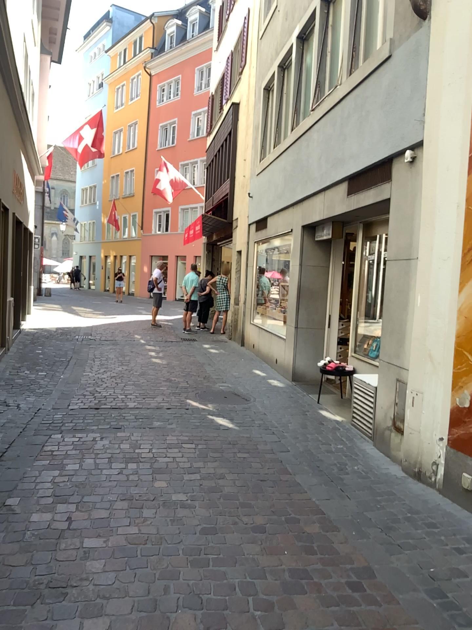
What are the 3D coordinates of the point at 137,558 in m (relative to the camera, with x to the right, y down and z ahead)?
(-0.49, 1.20, 2.58)

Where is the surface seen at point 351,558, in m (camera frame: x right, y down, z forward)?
(0.60, 1.28, 2.74)

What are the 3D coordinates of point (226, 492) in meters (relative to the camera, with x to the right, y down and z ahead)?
(-0.07, 1.18, 3.49)

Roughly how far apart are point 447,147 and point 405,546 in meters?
2.62

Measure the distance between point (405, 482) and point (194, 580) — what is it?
2033mm

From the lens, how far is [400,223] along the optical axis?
4406 millimetres

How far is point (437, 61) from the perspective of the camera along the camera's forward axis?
3746 mm

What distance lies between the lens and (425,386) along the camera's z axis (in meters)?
3.86

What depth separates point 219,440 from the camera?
15.0ft

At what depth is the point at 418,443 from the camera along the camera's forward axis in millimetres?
3932

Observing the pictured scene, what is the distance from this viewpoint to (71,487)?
11.2 feet

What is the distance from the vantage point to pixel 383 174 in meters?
4.91

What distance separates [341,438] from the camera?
4.91 meters

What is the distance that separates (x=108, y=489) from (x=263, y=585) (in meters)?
1.36

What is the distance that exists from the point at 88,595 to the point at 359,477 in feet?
7.43

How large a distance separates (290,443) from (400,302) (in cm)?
155

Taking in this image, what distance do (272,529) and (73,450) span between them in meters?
1.84

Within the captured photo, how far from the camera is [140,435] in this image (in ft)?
14.9
